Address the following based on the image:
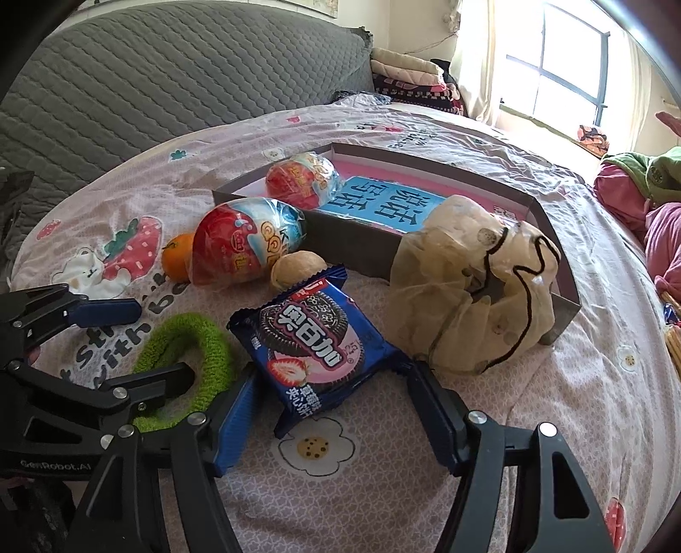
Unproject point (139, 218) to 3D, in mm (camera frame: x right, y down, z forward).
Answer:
(-222, -89, 221)

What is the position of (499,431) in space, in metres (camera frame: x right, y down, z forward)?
(0.051, 0.042, 0.063)

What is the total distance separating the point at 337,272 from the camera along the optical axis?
0.135m

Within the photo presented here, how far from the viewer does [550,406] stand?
100mm

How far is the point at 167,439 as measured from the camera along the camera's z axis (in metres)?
0.063

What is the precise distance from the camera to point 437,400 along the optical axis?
8.3 centimetres

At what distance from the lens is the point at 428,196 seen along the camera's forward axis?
271 mm

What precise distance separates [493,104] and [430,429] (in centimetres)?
276.4

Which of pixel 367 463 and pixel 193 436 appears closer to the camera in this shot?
pixel 193 436

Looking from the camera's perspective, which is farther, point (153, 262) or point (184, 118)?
point (184, 118)

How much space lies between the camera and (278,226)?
0.141 metres

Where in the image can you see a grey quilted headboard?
(170, 64)

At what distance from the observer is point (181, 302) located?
6.09 inches

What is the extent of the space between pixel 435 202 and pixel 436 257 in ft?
0.602

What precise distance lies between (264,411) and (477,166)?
0.509 m

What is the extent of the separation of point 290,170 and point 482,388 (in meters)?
0.202

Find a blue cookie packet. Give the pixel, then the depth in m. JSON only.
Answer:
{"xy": [315, 345], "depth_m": 0.106}

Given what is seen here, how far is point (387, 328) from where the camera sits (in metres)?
0.122

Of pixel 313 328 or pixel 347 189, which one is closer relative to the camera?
pixel 313 328
